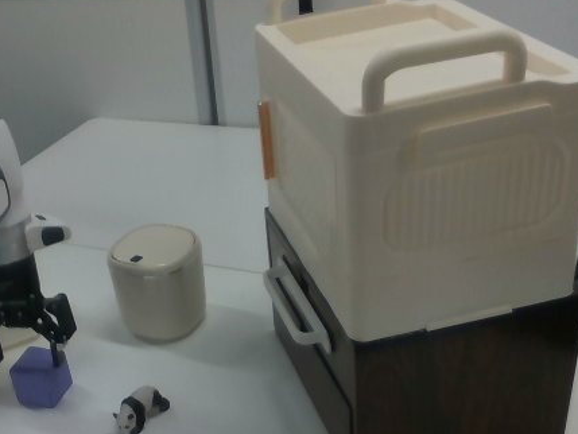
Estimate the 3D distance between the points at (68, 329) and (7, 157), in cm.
24.2
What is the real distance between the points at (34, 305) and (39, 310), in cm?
1.0
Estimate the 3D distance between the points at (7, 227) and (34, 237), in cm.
4.3
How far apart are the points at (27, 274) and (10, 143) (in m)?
0.169
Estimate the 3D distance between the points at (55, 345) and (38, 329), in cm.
3.6
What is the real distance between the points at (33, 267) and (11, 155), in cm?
15.1
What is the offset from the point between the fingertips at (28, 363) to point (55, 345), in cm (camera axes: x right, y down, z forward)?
4.3, -2.6, -3.4
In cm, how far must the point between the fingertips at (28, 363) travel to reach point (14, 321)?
7.3
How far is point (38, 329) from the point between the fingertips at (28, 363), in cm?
7.5
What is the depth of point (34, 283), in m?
1.070
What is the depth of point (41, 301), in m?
1.083
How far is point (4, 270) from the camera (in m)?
1.037
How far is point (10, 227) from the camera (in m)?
1.009
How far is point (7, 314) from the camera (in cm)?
109.6
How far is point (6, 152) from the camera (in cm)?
98.1
